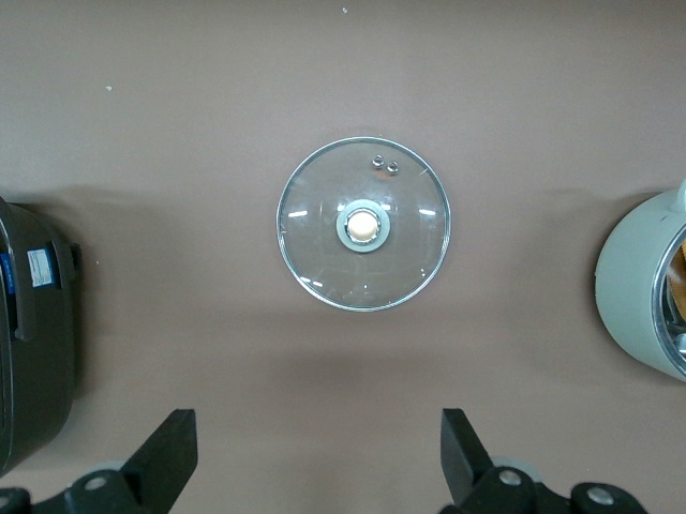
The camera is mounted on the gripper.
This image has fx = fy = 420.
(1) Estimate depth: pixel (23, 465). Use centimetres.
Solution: approximately 63.6 cm
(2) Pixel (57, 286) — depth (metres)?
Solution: approximately 0.531 m
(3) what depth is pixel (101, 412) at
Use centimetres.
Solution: approximately 62.2 cm
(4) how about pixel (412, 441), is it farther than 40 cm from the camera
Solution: yes
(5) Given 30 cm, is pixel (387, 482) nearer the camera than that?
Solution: no
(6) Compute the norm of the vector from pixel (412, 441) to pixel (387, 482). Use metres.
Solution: approximately 0.074 m
